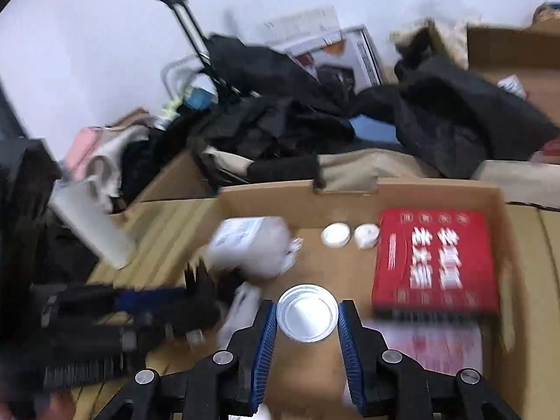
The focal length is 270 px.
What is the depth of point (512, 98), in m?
0.194
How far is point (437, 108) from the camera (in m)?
0.261
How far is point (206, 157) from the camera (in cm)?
53.7
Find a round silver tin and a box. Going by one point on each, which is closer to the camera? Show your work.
Round silver tin: pixel (307, 313), depth ≈ 11.7 cm
Box: pixel (441, 193), depth ≈ 22.1 cm
Depths: 11.7 < 22.1
Answer: round silver tin
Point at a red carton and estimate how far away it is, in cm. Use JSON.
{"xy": [437, 266], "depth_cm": 20.2}
